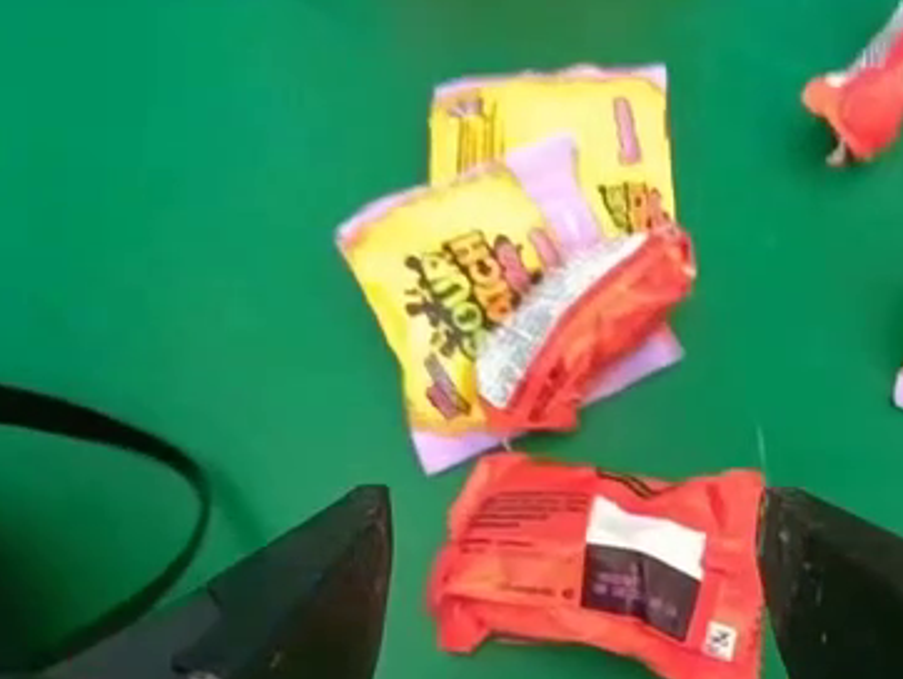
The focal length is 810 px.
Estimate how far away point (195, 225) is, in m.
0.263
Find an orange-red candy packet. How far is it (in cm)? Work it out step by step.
Location: (602, 300)
Endpoints: (489, 430), (663, 227)
Apparent size = √((663 - 489)² + (430 - 227)²) = 267 px
Physical size ≈ 7.4 cm
Depth = focal length × physical size / apparent size = 810 × 7.4 / 267 = 22.4 cm
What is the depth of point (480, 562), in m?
0.197
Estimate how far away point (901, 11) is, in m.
0.255
